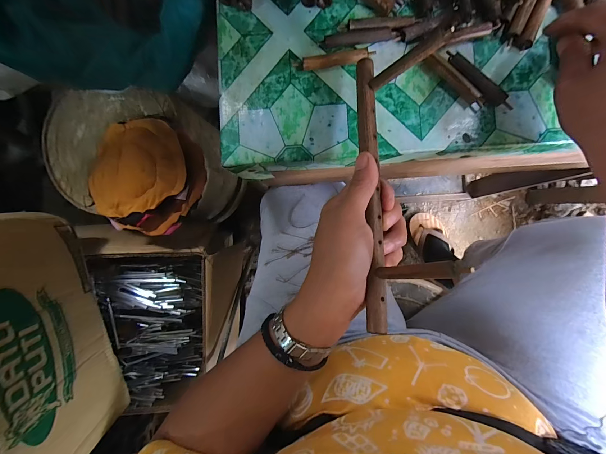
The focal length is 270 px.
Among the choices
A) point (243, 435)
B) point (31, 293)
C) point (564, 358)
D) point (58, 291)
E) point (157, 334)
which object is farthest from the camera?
point (157, 334)

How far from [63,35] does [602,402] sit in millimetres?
683

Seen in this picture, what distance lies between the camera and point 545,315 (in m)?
0.328

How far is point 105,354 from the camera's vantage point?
1.489ft

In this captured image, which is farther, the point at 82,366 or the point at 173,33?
the point at 82,366

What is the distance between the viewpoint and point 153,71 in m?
0.302

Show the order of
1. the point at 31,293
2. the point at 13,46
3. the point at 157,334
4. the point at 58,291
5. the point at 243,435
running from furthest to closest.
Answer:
1. the point at 157,334
2. the point at 58,291
3. the point at 31,293
4. the point at 13,46
5. the point at 243,435

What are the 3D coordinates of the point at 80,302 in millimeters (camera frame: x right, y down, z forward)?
(-342, 117, 419)

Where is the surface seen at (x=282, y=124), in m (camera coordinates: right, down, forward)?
(-0.021, -0.102, 0.273)

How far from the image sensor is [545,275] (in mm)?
350

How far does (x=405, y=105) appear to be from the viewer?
0.267 meters

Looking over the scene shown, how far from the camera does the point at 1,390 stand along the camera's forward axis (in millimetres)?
292

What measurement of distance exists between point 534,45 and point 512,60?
0.025 metres

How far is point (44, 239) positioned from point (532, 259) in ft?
2.250

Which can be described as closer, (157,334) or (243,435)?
(243,435)

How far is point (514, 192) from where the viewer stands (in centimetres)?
82.5

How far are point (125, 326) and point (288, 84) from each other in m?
0.525

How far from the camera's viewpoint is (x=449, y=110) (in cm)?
26.4

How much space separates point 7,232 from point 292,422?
41.3 centimetres

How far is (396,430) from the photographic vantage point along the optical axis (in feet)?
0.740

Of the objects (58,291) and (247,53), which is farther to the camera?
(58,291)

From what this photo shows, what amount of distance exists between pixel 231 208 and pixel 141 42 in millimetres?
460

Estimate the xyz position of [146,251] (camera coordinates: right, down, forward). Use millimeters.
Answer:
(-283, 45, 492)
